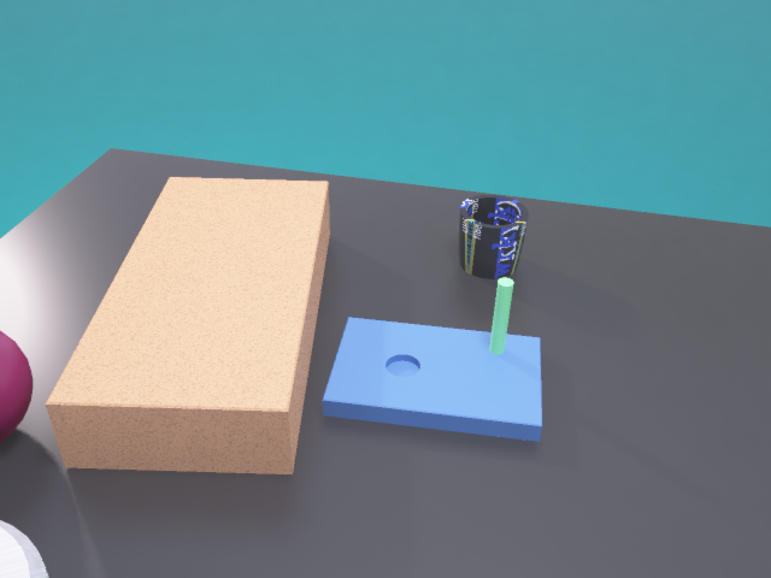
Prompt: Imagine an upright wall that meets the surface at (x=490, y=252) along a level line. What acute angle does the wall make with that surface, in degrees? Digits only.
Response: 3

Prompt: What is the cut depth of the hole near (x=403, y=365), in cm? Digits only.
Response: 0.4

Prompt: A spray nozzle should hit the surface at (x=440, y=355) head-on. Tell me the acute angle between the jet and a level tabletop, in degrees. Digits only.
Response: 90

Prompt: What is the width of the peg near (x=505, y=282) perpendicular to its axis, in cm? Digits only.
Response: 0.7

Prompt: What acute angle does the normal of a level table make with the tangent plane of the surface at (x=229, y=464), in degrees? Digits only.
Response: 0

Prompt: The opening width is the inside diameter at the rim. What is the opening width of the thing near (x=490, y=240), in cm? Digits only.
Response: 3.2

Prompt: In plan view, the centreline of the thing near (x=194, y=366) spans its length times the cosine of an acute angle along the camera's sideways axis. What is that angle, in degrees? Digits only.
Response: 89

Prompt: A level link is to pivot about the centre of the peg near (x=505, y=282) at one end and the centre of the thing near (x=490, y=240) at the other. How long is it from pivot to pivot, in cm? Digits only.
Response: 9.4

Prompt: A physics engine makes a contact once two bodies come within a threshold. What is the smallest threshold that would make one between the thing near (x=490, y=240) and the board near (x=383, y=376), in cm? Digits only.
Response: 6.1

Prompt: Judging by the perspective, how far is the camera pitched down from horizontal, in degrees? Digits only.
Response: 35

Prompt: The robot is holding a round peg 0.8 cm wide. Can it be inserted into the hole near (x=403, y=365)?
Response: Yep.

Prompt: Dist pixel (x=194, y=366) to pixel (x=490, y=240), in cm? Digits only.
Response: 18.5

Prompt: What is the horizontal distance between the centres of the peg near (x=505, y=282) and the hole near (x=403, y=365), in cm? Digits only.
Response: 4.8

